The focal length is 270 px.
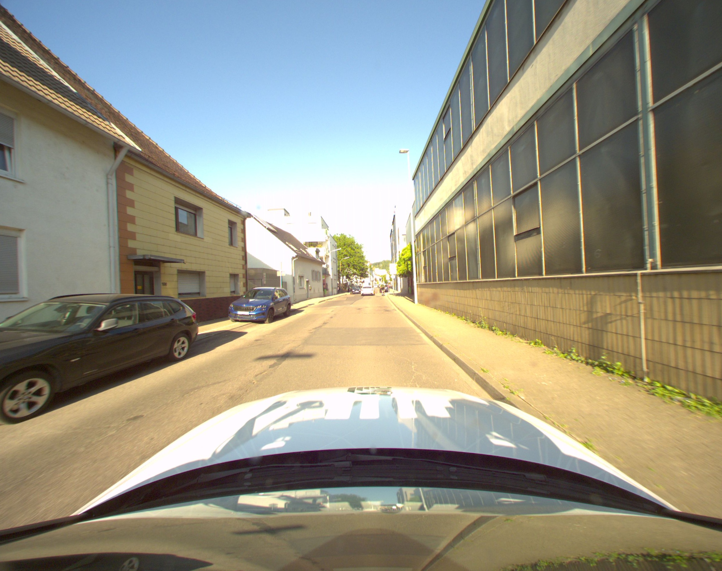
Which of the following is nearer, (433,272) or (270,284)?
(433,272)

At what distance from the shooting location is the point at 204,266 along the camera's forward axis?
1289 centimetres

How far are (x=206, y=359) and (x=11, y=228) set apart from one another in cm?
515

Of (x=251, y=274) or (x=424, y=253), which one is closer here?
(x=424, y=253)

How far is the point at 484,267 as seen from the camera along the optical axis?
26.2 ft

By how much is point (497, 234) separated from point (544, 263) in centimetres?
204

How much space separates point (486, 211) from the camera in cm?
766

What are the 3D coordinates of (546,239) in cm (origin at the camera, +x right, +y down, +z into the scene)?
(351, -86, 524)

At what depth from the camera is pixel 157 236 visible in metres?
10.2

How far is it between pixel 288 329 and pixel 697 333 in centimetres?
1019

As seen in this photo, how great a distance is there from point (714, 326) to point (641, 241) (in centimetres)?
118

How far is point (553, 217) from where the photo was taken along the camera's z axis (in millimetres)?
4999

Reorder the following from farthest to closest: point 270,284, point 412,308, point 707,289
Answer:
point 270,284
point 412,308
point 707,289

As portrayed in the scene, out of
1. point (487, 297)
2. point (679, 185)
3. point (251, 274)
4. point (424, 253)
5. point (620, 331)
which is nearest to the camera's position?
point (679, 185)

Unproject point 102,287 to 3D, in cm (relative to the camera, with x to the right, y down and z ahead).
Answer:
(-791, 9, 810)

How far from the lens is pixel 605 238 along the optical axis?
3961mm

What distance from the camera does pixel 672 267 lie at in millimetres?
3087

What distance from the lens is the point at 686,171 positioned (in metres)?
2.93

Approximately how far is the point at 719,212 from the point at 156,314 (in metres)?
9.23

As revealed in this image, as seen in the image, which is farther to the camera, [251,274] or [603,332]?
[251,274]

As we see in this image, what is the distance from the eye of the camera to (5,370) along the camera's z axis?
3.41 m

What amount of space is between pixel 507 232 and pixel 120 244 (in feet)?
37.9

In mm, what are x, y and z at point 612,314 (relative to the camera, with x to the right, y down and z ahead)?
(3438, 419, 3763)
